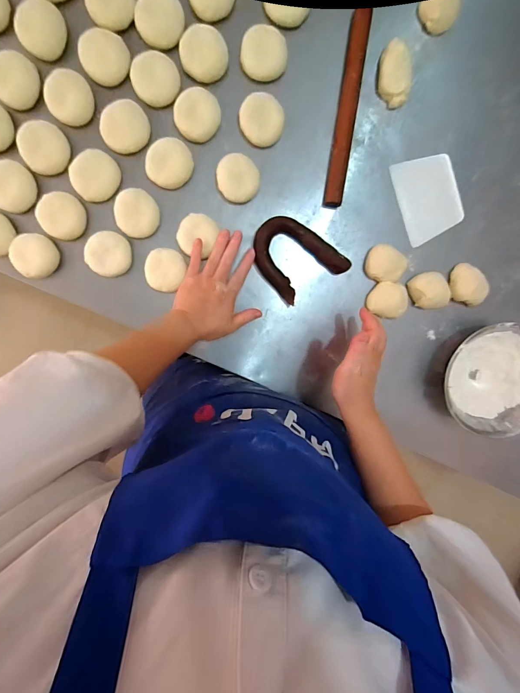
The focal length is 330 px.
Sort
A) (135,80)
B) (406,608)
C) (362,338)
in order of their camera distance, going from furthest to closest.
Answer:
(135,80) > (362,338) > (406,608)

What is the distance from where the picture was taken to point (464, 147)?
21.07 inches

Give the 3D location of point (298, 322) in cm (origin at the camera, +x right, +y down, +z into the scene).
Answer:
(6.6, -4.1, 56.3)

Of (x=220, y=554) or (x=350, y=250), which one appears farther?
(x=350, y=250)

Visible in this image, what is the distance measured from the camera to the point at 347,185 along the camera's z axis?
1.750 ft

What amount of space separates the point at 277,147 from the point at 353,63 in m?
0.15

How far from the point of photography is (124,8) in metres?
0.46

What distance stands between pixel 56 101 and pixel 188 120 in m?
0.18

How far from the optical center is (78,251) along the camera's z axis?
52.3cm

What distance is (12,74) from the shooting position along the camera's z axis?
1.506 ft

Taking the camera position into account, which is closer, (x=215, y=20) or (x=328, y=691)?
(x=328, y=691)

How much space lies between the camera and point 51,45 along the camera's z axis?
476 mm

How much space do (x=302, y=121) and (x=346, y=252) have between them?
211mm

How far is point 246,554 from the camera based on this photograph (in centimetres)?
18.3

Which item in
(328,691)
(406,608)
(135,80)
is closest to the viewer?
(328,691)

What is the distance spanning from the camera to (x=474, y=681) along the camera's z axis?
17.3 centimetres

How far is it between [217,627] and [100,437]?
171mm

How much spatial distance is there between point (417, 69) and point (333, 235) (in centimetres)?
28.2

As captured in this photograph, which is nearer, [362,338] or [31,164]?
[362,338]

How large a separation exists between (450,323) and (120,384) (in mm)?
539

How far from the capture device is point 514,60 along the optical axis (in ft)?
1.69

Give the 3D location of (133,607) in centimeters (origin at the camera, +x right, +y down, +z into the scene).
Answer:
(-5.9, 12.2, 15.4)

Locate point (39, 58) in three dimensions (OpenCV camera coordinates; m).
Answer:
(-0.320, -0.419, 0.483)
